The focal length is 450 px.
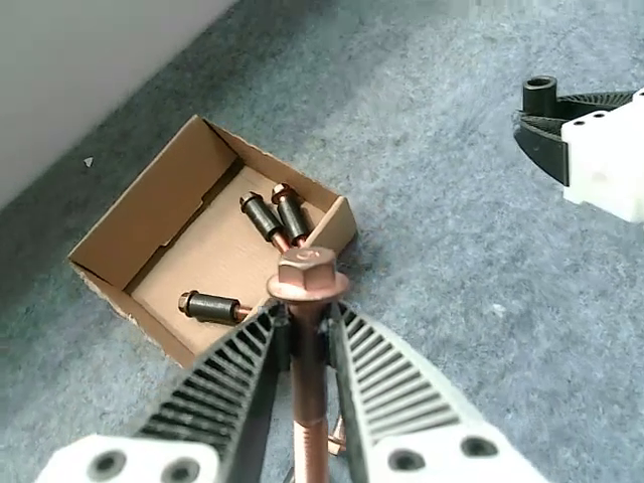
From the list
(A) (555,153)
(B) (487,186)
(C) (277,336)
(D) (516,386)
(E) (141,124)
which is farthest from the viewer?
(E) (141,124)

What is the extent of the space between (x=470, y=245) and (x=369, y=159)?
0.11m

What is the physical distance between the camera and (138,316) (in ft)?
1.07

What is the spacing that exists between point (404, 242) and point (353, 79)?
17.1cm

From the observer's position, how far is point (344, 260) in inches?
13.61

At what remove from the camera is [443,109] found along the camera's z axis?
0.38 m

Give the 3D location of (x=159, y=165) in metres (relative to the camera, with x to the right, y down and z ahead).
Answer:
(-0.129, -0.060, 0.360)

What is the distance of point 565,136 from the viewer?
0.21 metres

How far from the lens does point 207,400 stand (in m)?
0.09

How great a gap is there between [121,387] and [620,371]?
340 millimetres

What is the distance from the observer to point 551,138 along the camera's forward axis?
0.22 meters

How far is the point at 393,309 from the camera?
320 millimetres

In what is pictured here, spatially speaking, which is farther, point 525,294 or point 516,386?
point 525,294

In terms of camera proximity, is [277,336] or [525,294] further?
[525,294]

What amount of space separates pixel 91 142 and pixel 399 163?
12.47 inches

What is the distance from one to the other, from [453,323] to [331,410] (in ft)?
0.33

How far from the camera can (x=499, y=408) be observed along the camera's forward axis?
0.28 meters

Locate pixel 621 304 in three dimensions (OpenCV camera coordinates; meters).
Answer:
(0.190, 0.040, 0.289)

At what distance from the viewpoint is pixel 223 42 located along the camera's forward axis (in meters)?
0.48

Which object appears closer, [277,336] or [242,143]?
[277,336]

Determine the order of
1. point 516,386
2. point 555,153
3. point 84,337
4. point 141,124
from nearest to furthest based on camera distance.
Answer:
1. point 555,153
2. point 516,386
3. point 84,337
4. point 141,124

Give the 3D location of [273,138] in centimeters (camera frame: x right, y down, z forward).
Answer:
(-4.4, -9.3, 41.2)

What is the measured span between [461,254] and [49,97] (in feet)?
1.31
